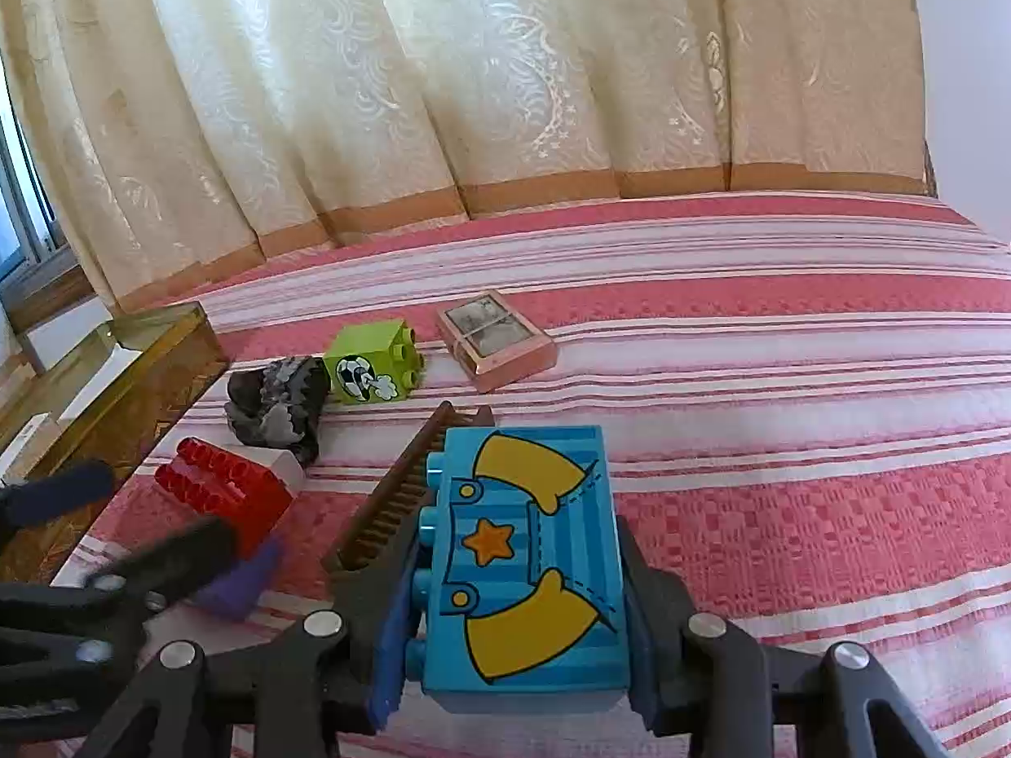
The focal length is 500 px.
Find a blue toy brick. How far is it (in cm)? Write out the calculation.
Position in the image: (529, 555)
Endpoints: (431, 569), (622, 567)
Size in pixels = √((622 - 431)² + (569 - 567)²) = 191 px
Real size ≈ 3.8 cm
Distance = focal length × real size / size in pixels = 500 × 3.8 / 191 = 9.9 cm
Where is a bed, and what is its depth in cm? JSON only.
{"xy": [872, 491], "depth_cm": 14.8}
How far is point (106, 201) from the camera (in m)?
0.450
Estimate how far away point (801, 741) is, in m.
0.060
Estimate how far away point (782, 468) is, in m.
0.168
